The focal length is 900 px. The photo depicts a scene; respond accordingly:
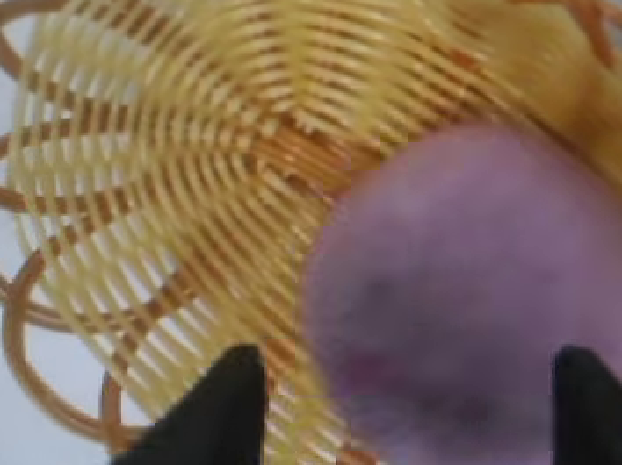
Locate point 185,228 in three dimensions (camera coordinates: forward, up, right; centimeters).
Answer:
(18.7, 0.1, -2.5)

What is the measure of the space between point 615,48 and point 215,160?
0.081 m

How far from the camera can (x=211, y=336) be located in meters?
0.191

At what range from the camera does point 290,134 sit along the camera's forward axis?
181mm

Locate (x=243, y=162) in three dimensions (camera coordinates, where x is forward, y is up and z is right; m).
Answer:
(0.186, 0.014, -0.014)

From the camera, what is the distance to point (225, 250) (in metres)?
0.188

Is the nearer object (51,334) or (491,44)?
(491,44)

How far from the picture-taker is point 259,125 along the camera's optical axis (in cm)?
18.2

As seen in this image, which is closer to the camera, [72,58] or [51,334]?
[72,58]

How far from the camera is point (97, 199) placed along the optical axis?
0.613ft

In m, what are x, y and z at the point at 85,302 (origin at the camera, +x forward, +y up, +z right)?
(0.187, -0.014, -0.044)

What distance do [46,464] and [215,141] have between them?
0.329 feet

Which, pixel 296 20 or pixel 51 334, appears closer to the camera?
pixel 296 20

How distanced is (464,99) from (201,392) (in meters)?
0.084

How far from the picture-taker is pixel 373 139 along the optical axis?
0.175 m

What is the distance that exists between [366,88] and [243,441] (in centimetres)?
8.4

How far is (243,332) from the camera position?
0.192m

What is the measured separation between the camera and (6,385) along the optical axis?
23.1 cm

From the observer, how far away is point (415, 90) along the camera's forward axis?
0.168m
